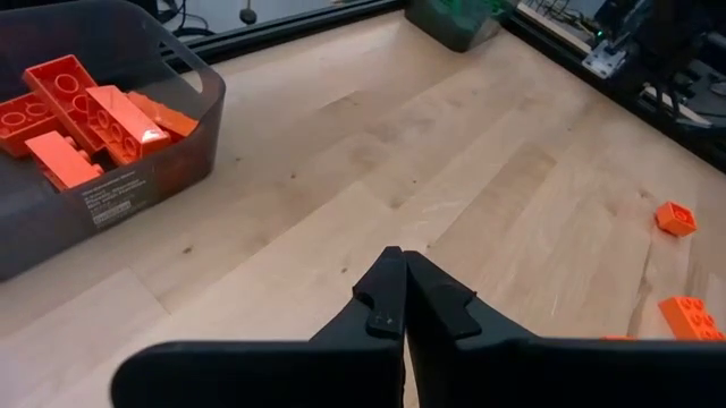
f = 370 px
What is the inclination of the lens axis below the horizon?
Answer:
about 50 deg
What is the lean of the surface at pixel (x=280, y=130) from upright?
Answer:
about 90 deg
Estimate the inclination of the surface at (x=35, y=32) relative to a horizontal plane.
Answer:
about 90 deg
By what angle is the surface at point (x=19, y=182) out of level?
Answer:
about 2 deg
